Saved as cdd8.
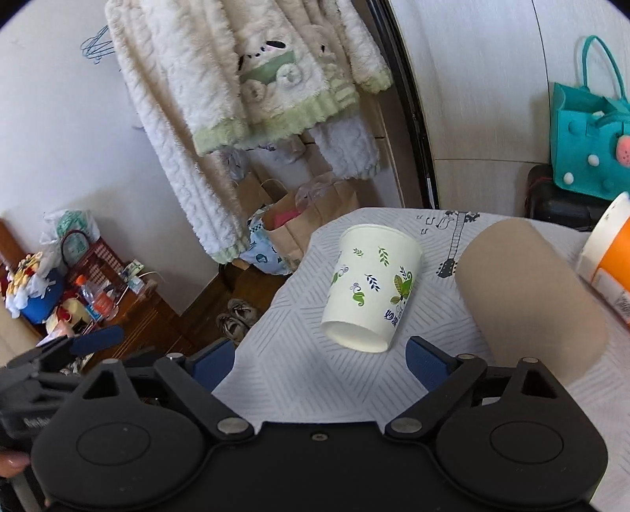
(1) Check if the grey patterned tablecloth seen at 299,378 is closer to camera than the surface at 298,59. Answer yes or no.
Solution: yes
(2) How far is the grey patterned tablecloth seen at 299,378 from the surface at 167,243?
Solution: 121.6cm
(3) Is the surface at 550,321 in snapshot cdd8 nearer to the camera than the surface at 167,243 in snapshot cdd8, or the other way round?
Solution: the surface at 550,321 in snapshot cdd8
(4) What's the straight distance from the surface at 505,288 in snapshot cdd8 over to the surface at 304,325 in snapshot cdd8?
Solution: 17.1cm
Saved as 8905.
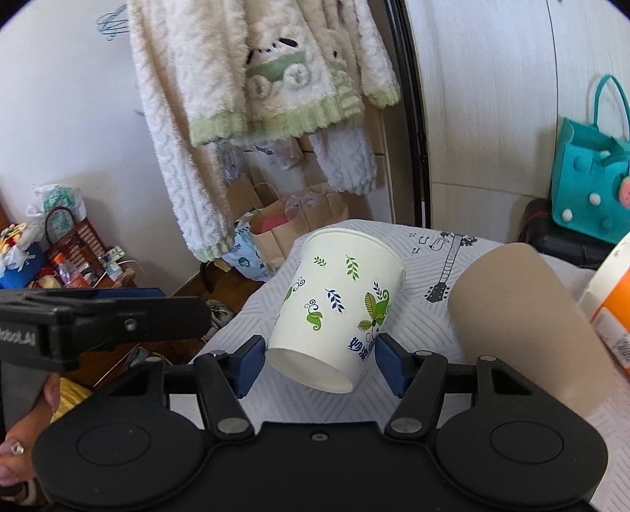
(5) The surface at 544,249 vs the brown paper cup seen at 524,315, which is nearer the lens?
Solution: the brown paper cup seen at 524,315
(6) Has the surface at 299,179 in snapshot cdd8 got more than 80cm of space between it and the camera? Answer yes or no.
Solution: yes
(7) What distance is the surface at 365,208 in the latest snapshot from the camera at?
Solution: 108.6cm
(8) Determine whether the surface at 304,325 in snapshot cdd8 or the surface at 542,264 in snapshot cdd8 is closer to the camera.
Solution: the surface at 542,264 in snapshot cdd8
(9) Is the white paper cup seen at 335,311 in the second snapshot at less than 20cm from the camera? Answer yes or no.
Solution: yes
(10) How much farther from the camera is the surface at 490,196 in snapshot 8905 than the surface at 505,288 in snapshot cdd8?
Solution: 54.3cm
